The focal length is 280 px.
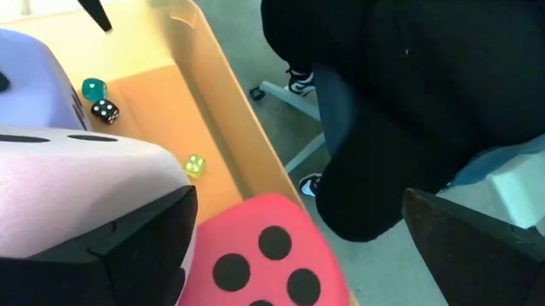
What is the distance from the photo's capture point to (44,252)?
0.06 metres

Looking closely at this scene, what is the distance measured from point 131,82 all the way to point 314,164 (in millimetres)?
978

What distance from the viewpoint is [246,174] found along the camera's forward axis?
0.24 meters

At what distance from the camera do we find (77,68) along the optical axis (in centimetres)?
22.2

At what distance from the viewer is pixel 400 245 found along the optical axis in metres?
1.24

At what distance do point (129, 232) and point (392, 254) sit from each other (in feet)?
4.39

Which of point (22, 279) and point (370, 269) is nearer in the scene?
point (22, 279)

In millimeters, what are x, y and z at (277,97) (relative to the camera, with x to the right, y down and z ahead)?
(21, -238, 1219)

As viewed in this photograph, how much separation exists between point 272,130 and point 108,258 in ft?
3.66

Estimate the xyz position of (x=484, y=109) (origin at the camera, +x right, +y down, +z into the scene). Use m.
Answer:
(0.307, -0.062, 0.403)

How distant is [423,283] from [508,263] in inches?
55.69

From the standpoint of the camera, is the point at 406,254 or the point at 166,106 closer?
the point at 166,106

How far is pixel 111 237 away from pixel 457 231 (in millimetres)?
91

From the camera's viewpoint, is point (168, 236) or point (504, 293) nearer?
point (504, 293)

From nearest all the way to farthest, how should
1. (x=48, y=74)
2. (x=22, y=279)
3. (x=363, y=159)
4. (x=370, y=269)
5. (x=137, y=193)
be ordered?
1. (x=22, y=279)
2. (x=137, y=193)
3. (x=48, y=74)
4. (x=363, y=159)
5. (x=370, y=269)

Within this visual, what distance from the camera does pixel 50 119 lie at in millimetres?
147

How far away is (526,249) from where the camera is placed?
0.199ft

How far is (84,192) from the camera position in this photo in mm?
74

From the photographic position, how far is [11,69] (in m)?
0.15

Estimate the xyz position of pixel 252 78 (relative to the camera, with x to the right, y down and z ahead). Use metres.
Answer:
(-0.087, -0.317, 1.207)

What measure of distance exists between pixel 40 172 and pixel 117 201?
1.9cm

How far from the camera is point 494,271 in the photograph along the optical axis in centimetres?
6.7

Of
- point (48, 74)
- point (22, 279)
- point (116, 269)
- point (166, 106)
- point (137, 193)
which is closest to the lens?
point (22, 279)
